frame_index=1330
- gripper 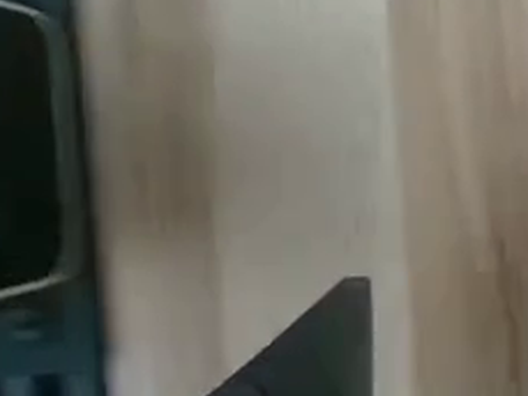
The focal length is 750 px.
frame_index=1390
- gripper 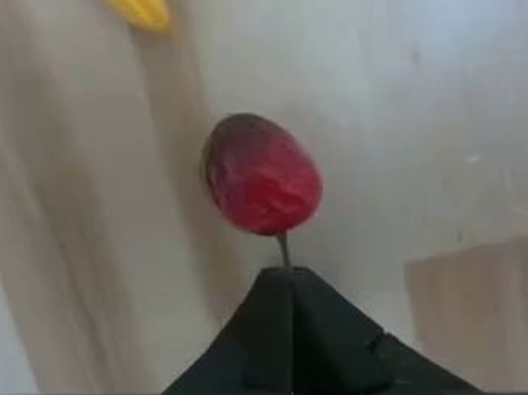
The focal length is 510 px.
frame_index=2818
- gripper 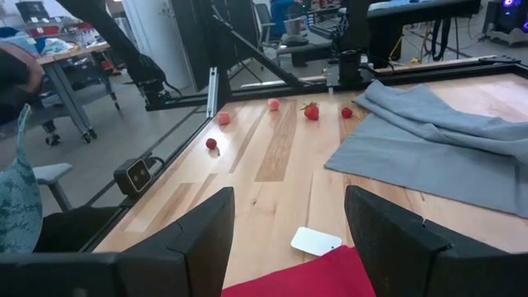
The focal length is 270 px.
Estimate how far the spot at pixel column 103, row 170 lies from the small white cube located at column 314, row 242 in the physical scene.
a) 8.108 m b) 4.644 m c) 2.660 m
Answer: c
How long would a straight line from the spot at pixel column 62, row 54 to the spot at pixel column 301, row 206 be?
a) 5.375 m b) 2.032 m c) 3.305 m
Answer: c
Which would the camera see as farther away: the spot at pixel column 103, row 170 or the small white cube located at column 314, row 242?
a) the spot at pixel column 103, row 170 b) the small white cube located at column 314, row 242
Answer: a
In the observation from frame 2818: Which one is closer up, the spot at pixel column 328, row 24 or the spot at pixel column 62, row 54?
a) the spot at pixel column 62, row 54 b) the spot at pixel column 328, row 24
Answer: b
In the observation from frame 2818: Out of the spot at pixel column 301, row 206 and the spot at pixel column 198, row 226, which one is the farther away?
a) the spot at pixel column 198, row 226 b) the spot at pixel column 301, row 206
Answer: b
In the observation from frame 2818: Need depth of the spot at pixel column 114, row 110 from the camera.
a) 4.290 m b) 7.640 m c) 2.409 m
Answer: a
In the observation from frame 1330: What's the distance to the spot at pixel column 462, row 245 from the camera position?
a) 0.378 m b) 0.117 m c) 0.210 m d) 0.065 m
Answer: b
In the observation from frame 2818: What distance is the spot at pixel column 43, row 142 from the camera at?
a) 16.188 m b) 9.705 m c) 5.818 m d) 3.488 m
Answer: d
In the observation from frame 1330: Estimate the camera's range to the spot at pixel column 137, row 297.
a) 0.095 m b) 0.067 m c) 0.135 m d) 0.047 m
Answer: c
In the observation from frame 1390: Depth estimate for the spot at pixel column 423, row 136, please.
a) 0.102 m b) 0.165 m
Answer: a
